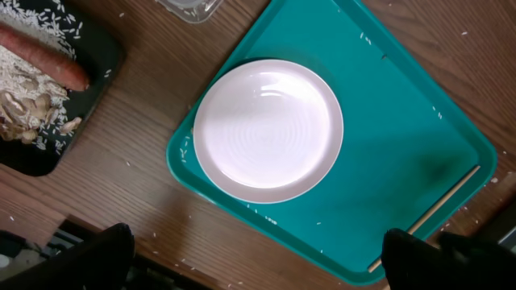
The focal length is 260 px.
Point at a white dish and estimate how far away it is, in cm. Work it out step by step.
Pixel: (269, 123)
Opposite edges: (193, 131), (343, 131)
Size in the image = 343 - 193 = 150 px
Physical size: about 19.1 cm
Distance = focal length * physical size / size in the image = 260 * 19.1 / 150 = 33.1 cm
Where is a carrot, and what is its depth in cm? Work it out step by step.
Pixel: (52, 63)
Opposite edges: (35, 67), (48, 47)
Size in the image = sqrt((48 - 35)^2 + (67 - 47)^2) = 24 px
Physical size: about 2.3 cm
Distance = focal length * physical size / size in the image = 260 * 2.3 / 24 = 24.9 cm
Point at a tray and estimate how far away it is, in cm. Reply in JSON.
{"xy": [414, 145], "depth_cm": 37.6}
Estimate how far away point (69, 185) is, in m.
0.336
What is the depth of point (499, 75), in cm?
35.5
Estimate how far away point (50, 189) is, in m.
0.335
